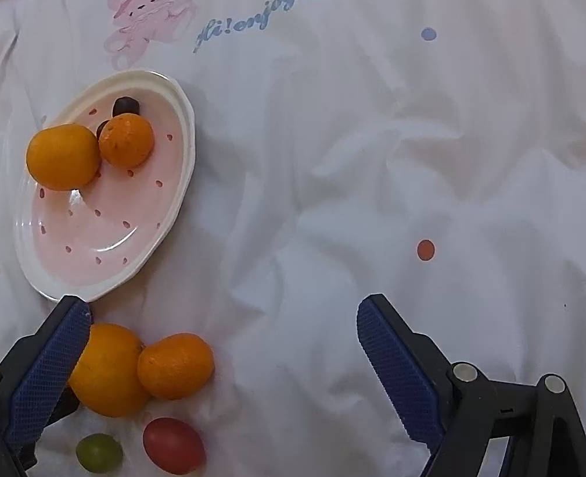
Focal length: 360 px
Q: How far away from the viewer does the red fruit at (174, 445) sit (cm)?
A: 17.0
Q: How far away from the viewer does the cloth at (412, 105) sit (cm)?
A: 19.8
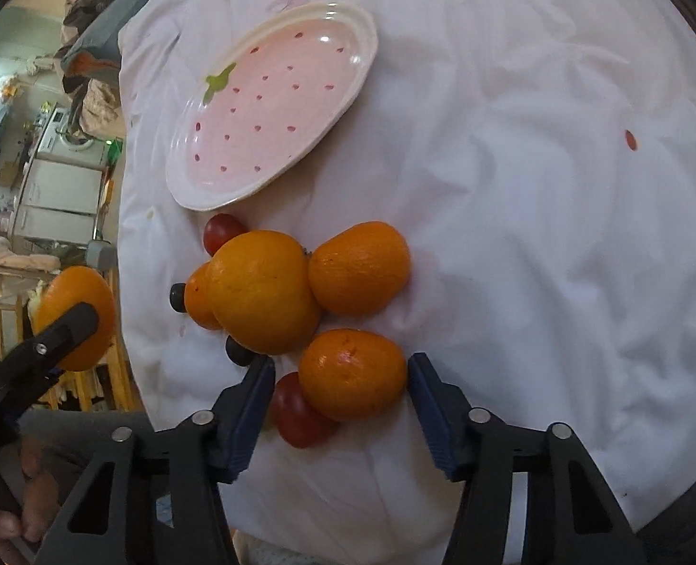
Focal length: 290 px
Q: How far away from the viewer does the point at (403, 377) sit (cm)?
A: 11.0
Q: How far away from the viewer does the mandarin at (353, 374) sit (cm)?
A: 10.2
